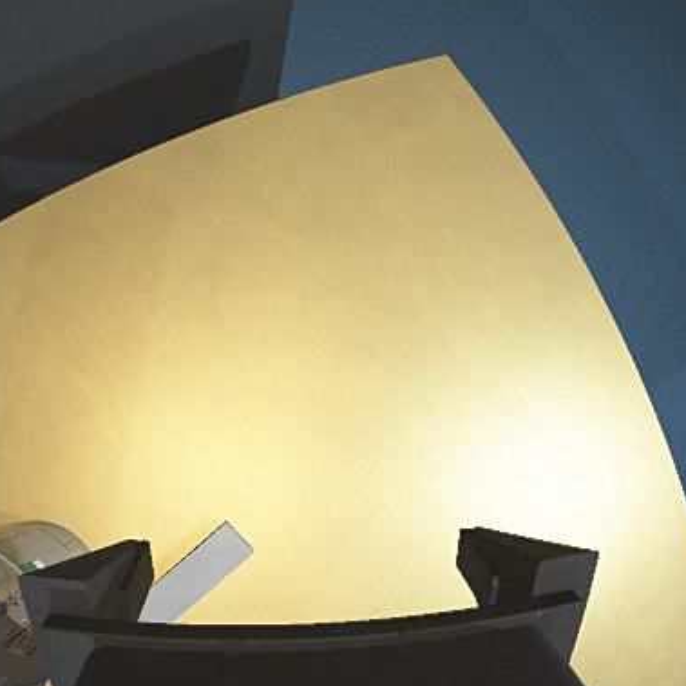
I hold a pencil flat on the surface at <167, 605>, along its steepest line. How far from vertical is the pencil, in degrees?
roughly 90°
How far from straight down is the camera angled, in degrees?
roughly 17°
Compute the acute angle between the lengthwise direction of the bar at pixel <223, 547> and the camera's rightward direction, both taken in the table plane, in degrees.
roughly 43°
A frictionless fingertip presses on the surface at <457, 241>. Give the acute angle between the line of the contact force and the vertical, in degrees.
roughly 0°
